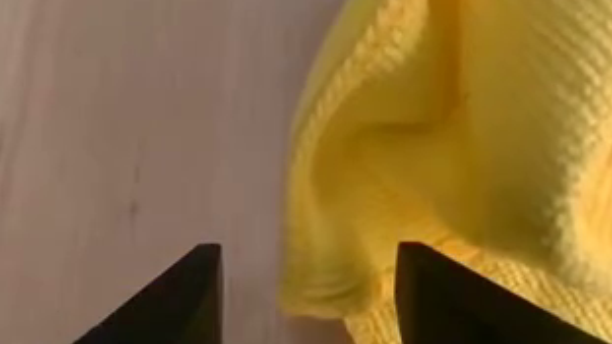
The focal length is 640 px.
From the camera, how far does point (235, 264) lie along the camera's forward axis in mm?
130

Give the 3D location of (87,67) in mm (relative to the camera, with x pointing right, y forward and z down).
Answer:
(-50, 141, -24)

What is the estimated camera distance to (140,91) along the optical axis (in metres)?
0.14

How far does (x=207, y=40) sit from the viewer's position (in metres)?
0.14

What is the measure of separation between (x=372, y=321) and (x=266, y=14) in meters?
0.07

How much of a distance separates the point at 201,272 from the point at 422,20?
54 mm

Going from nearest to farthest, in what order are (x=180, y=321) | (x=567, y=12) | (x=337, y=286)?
(x=180, y=321), (x=567, y=12), (x=337, y=286)

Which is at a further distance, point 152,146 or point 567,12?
point 152,146

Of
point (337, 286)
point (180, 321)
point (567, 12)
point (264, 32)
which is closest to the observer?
point (180, 321)

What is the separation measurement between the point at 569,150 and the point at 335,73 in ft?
0.13

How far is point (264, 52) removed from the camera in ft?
0.47

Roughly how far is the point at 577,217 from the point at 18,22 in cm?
12.5

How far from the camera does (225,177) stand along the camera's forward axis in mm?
135

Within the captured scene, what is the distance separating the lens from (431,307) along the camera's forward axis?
0.09 meters

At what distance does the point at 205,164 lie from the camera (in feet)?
0.44

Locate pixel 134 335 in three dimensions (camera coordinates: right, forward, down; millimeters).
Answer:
(-19, 70, 18)

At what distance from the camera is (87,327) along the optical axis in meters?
0.13

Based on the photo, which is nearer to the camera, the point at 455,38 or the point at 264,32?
the point at 455,38

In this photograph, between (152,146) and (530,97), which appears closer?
(530,97)

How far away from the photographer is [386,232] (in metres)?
0.12

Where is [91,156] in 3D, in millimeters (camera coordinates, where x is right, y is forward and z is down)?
(-47, 136, -3)
